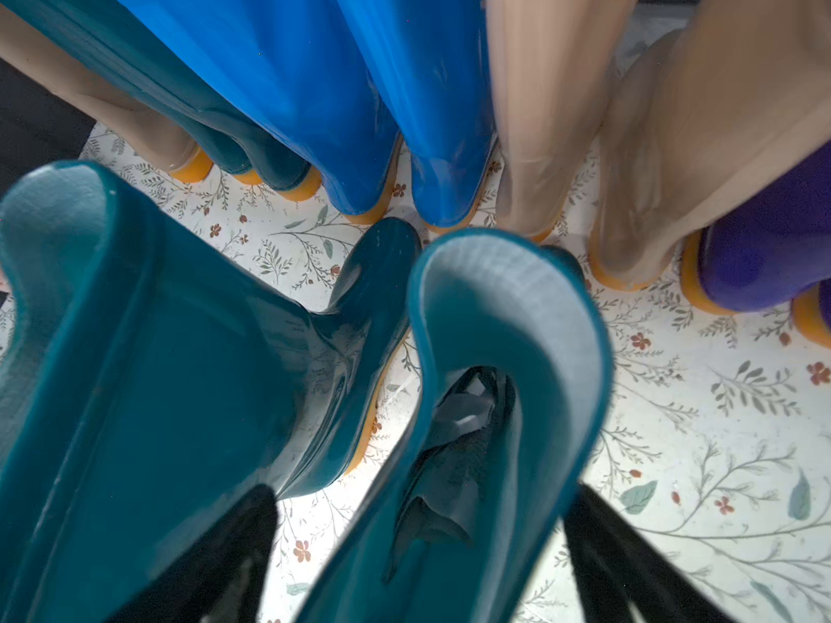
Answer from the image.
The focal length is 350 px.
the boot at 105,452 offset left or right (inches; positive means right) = -4
